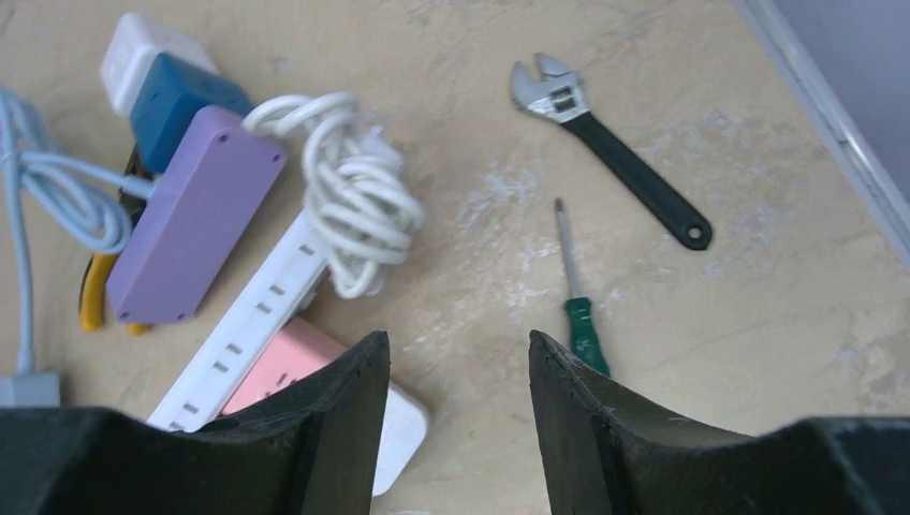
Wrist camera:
A graduated filter darkens the photo progressively toward its bottom edge. Which of the plug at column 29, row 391 or the white power strip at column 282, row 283 gets darkened more? Answer: The plug
If the arm adds an item to the left end of the row formed by the white power strip and the plug, which one does it go next to, the white power strip or the plug? Answer: The plug
Going straight to the plug from the white power strip, does the wrist move toward the image's left or right side? Answer: Left
